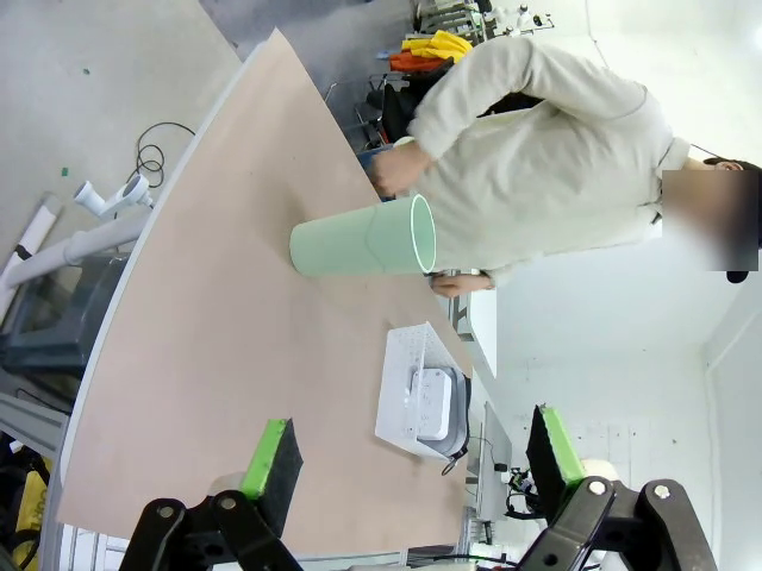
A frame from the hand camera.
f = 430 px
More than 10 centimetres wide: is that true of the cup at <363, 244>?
no

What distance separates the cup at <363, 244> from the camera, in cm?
45.7

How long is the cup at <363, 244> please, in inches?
6.8

